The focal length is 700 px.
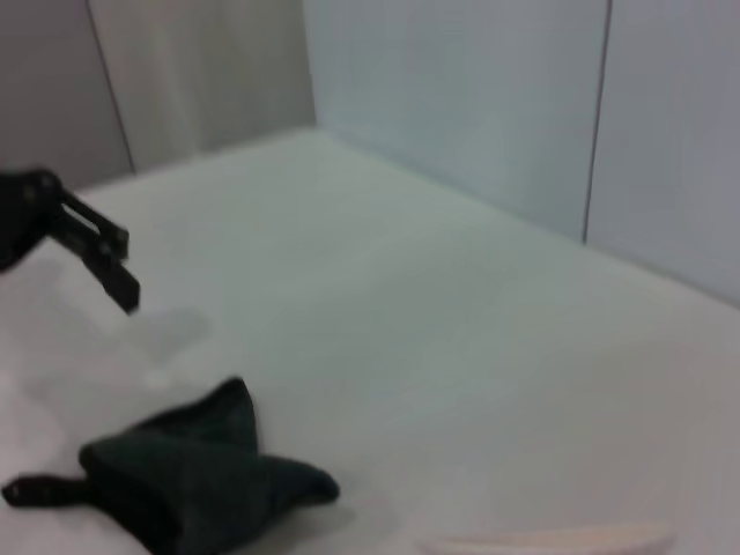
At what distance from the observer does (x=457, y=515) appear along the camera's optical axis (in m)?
0.336

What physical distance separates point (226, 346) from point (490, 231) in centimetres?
23.7

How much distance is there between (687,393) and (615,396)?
39mm

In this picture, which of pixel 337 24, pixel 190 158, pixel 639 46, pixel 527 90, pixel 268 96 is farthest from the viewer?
pixel 190 158

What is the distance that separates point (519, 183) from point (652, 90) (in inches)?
5.67

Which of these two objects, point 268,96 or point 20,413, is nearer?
point 20,413

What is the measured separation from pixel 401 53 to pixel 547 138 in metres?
0.176

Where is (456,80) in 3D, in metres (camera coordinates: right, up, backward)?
(0.066, 0.168, -0.593)

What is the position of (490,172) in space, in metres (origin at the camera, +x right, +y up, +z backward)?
(0.097, 0.091, -0.599)

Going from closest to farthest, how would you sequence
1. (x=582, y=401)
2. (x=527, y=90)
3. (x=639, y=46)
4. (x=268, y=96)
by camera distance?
(x=582, y=401) → (x=639, y=46) → (x=527, y=90) → (x=268, y=96)

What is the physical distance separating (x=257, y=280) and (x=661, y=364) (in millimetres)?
287

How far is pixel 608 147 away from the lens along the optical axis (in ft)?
1.618

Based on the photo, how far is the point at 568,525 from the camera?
0.327m

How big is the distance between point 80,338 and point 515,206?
1.154 ft

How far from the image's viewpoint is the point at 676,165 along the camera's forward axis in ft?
1.498

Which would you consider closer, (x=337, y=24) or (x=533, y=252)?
(x=533, y=252)

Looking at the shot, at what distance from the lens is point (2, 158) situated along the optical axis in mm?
1735

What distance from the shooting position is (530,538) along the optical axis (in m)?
0.322

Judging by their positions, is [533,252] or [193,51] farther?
[193,51]

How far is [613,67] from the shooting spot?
467 mm

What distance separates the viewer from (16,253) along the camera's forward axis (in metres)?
0.326

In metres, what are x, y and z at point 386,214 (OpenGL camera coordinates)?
(0.008, 0.057, -0.609)

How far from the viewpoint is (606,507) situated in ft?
1.096
